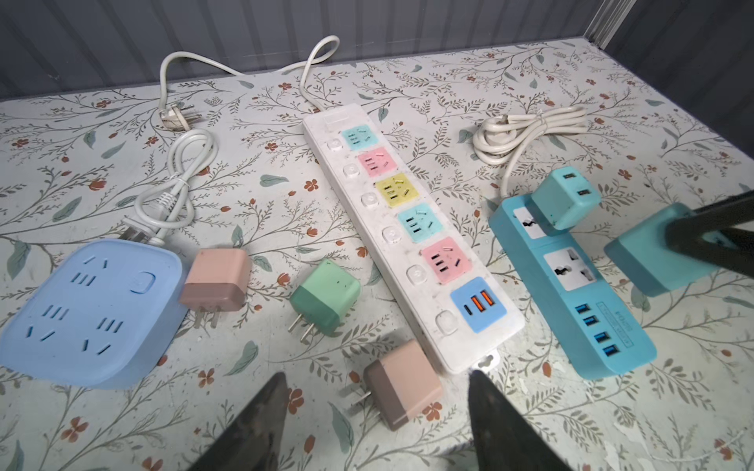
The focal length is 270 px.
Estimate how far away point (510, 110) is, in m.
0.402
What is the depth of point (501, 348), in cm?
22.4
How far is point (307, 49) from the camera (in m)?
0.454
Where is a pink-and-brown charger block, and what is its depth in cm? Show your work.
Pixel: (407, 379)
Opposite edges: (374, 401), (432, 367)
Size in pixels = sqrt((432 - 374)^2 + (401 - 367)^2) = 67 px
Actual size: about 4.6 cm
Distance from the camera = focal length * actual size / size in pixels = 270 * 4.6 / 67 = 18.5 cm
